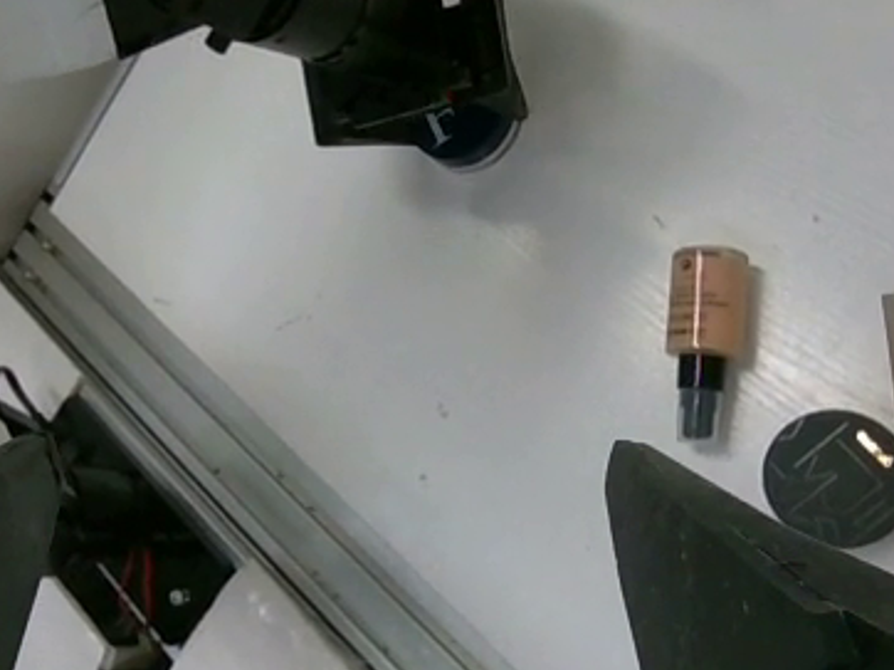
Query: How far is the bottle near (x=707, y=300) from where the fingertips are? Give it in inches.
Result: 14.2 inches
